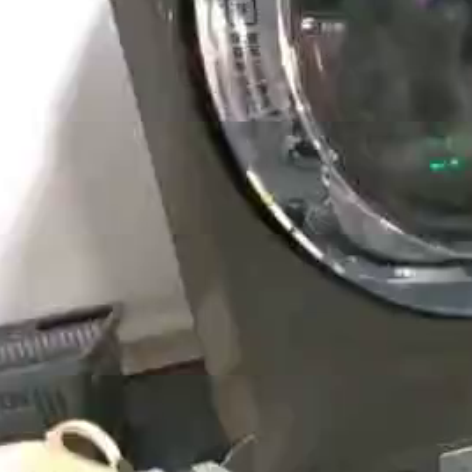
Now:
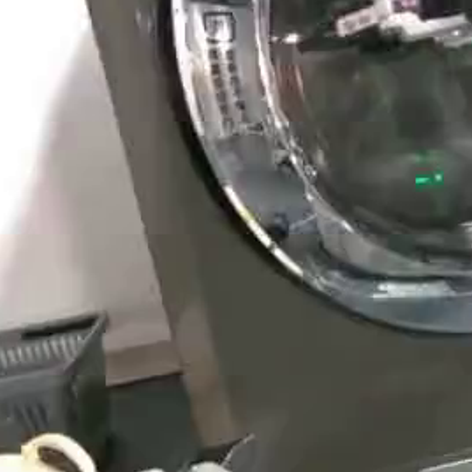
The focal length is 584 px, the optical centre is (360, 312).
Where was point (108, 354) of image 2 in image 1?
[124, 344]
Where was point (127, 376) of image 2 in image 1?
[145, 365]
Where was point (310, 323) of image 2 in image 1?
[331, 308]
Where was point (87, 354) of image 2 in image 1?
[103, 344]
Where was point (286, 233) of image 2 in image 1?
[303, 218]
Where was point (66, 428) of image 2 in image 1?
[87, 415]
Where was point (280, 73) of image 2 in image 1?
[302, 57]
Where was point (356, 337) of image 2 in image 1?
[376, 322]
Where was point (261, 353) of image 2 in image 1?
[282, 338]
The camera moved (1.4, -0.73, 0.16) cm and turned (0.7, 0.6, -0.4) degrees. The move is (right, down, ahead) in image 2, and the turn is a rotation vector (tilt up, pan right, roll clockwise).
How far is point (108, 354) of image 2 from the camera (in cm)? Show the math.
Same point in image 1: (124, 344)
Lens distortion: small
With the camera's turn undone = (124, 344) rotated by (-0.7, -0.6, 0.4) degrees = (116, 350)
Disparity in x = 116 - 108 = 8 px, too small to triangulate
Depth by eye ≈ 130.0 cm
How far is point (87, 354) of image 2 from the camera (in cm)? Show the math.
Same point in image 1: (103, 344)
Lens distortion: small
With the camera's turn undone = (103, 344) rotated by (-0.7, -0.6, 0.4) degrees = (95, 350)
Disparity in x = 95 - 87 = 8 px, too small to triangulate
Depth by eye ≈ 94.2 cm
